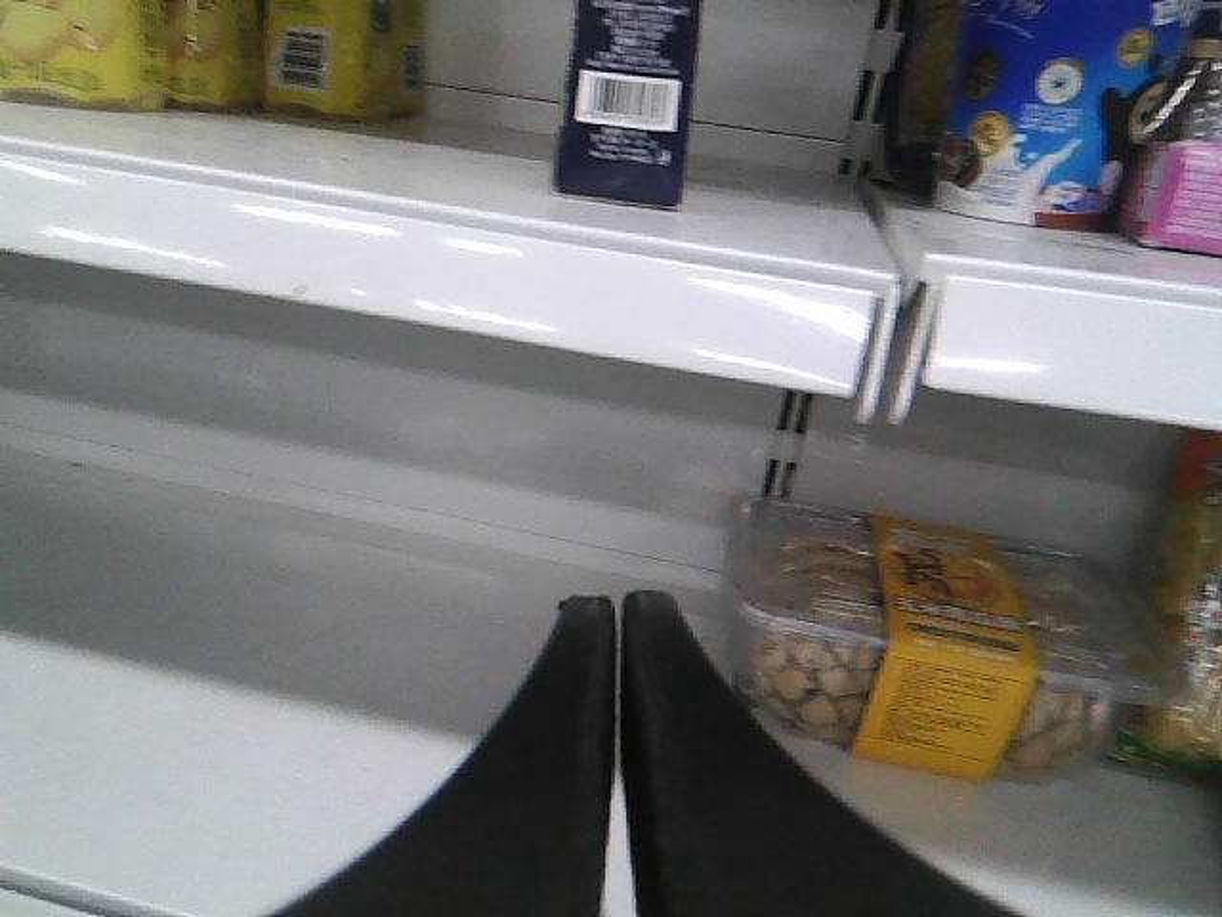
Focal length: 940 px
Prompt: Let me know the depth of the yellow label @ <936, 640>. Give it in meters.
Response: Approx. 0.467 m.

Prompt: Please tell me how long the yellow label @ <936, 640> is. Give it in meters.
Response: Approx. 0.145 m.

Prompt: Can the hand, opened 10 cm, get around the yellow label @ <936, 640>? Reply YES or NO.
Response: YES.

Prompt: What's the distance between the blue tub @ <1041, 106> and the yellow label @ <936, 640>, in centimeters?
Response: Approx. 25.6 cm.

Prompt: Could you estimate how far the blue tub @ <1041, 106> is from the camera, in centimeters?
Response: Approx. 33.7 cm.

